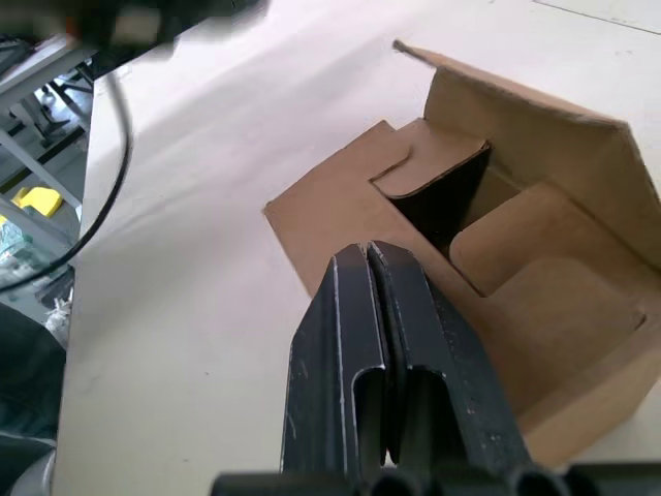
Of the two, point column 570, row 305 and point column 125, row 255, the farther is point column 125, row 255.
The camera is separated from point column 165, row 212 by 28.4 cm.
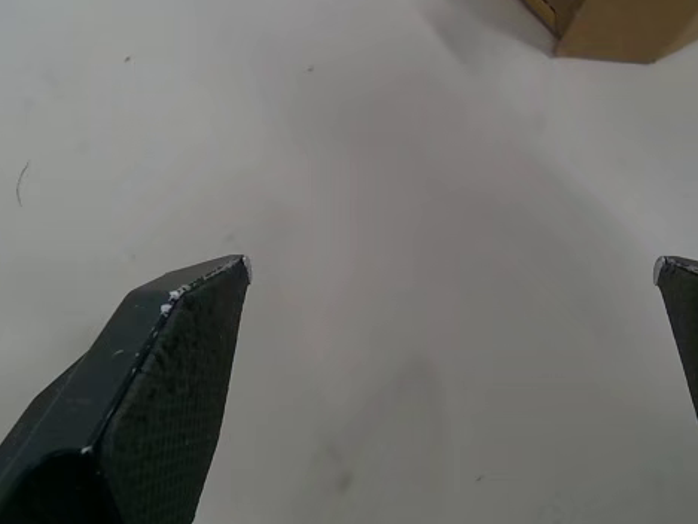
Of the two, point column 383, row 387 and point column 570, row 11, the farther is point column 570, row 11.
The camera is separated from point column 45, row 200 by 14.1 cm.
